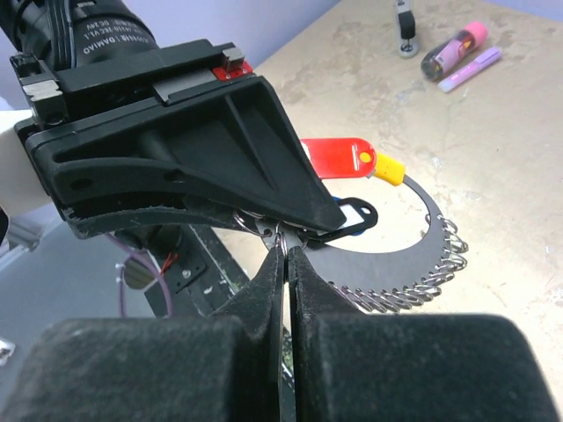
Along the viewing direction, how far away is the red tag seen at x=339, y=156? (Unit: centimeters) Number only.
18
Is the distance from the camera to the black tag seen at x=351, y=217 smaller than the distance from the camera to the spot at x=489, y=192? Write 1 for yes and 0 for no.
1
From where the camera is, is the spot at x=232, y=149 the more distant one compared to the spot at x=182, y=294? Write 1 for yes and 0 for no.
0
